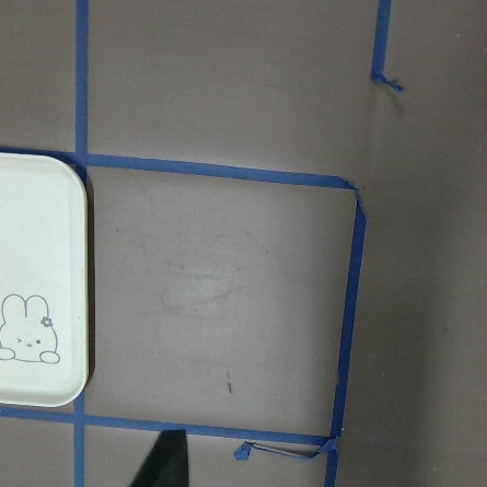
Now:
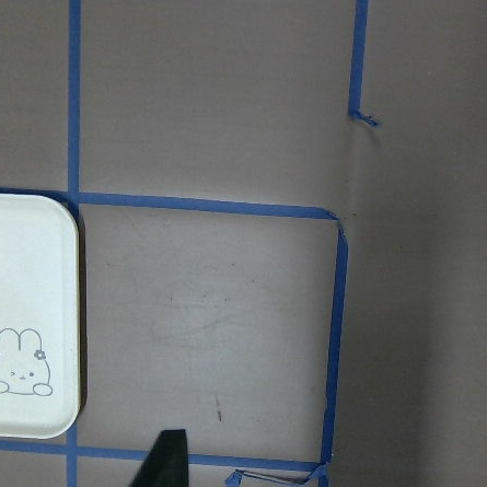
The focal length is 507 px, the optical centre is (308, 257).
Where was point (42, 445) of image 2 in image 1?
[49, 413]
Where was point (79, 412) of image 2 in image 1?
[87, 381]
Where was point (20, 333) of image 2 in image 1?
[26, 299]
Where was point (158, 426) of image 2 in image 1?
[167, 397]
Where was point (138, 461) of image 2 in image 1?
[146, 430]
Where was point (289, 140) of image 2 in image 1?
[308, 105]
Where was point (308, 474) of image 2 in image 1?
[317, 448]
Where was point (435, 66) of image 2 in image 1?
[464, 29]
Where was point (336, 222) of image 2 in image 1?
[354, 192]
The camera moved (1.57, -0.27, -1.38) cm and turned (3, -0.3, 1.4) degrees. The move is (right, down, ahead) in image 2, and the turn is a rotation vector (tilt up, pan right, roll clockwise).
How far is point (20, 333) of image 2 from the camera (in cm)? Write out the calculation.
Match in image 1: (26, 299)
Lens distortion: small
Corrected for the turn = (26, 299) rotated by (-3, 0.3, -1.4) degrees = (29, 333)
Shift in x = 29 - 20 = 9 px, too small to triangulate
Estimated depth ~ 46.2 cm
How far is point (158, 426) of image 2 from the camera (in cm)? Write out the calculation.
Match in image 1: (167, 397)
Lens distortion: small
Corrected for the turn = (167, 397) rotated by (-3, 0.3, -1.4) degrees = (171, 429)
Shift in x = 171 - 158 = 13 px
Pixels from centre = 171 - 308 = -137 px
Depth = (focal length * move right - pixels from centre * move ahead) / shift = (507 * 1.57 - (-137) * (-1.38)) / 13 = (795.99 - 189.06) / 13 = 606.93 / 13 = 46.7 cm
